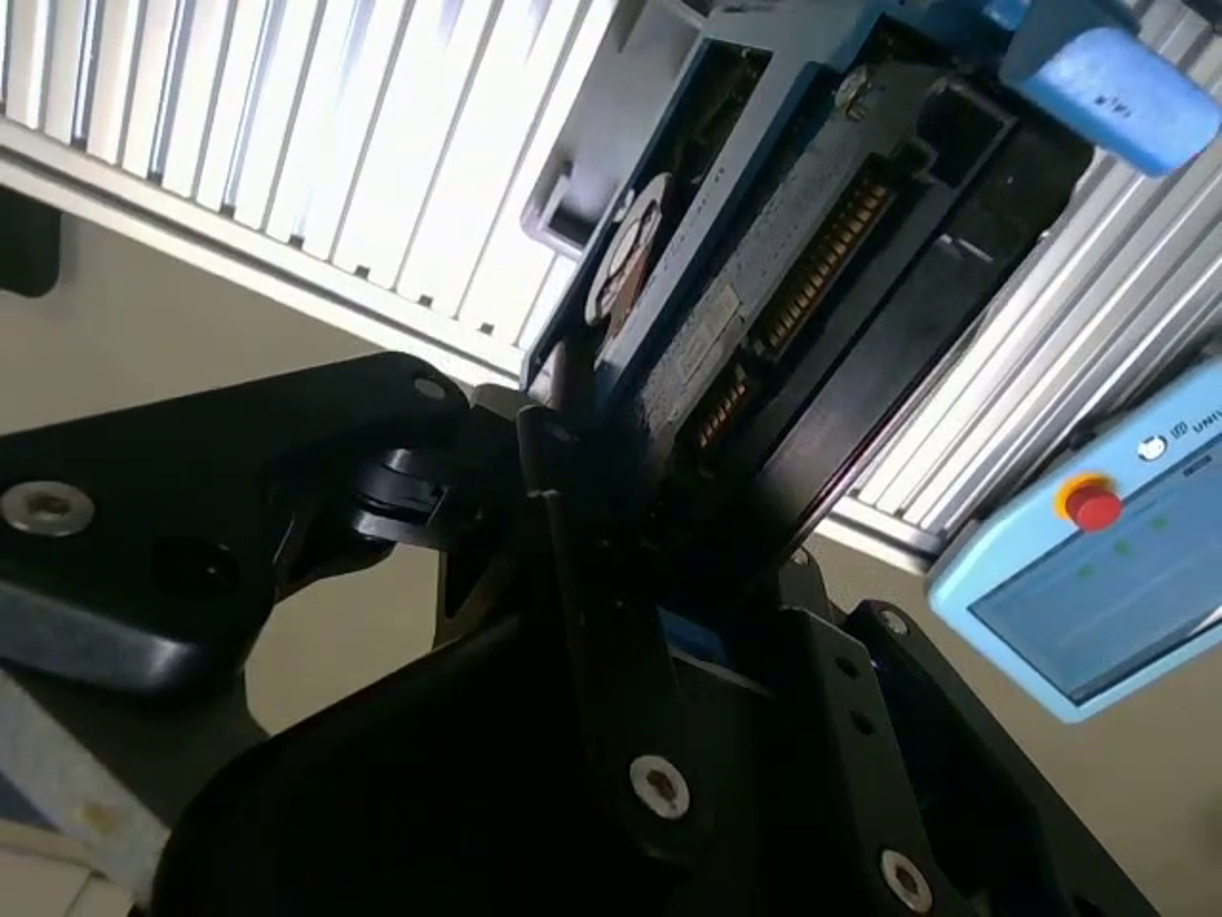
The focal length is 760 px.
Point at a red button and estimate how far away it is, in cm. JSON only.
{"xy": [1093, 505], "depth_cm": 47.7}
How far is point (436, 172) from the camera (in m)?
0.428
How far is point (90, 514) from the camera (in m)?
0.069
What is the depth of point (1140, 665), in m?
0.578
